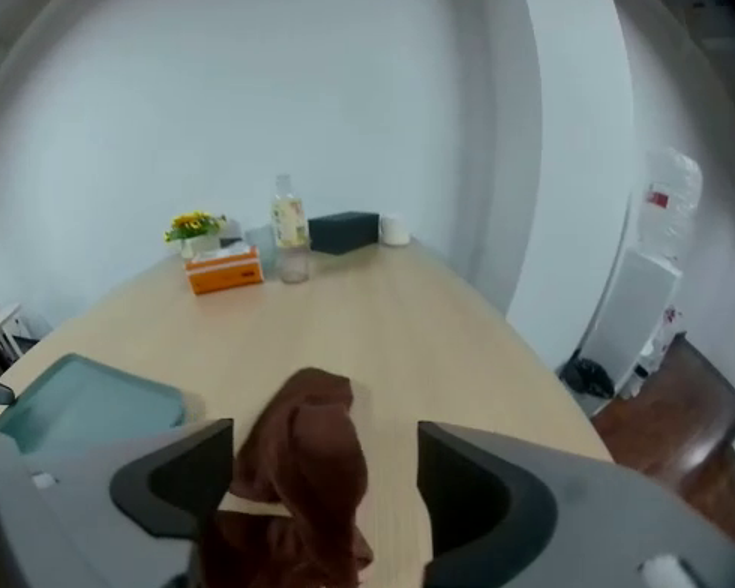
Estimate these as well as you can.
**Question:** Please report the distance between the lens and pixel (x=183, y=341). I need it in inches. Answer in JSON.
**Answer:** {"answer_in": 10.3}

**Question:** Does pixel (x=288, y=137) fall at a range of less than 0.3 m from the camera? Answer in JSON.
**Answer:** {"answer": false}

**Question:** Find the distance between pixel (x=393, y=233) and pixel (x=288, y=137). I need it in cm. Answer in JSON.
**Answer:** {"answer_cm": 49.9}

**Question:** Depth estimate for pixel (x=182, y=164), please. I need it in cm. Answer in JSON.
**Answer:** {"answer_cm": 63.8}

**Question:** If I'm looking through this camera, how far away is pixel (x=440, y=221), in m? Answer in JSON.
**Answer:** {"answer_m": 0.862}

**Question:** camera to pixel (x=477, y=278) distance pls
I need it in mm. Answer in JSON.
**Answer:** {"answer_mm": 948}

